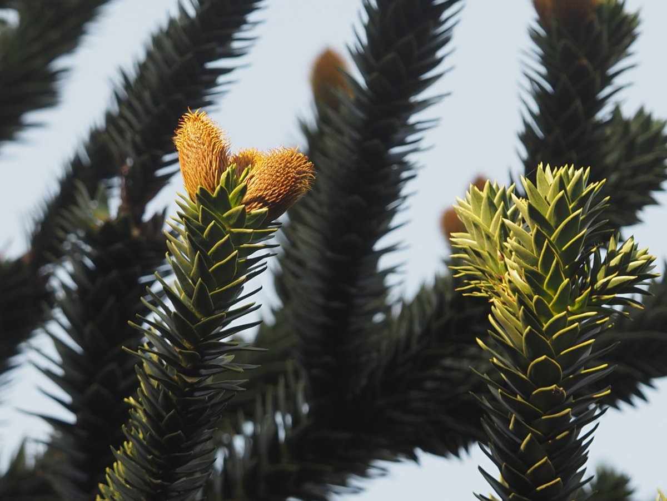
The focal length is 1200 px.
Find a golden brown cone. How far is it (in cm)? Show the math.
Position in the image: (200, 151)
Edge pixels: (196, 110), (206, 189)
Size in pixels = √((206 − 196)² + (189 − 110)²) = 80 px
Actual size ≈ 9.5 cm
Depth = focal length × actual size ÷ size in pixels = 1200 × 9.5 ÷ 80 = 142.5 cm
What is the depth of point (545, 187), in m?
1.43
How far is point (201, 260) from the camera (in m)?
1.40
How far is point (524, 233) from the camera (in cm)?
140.9
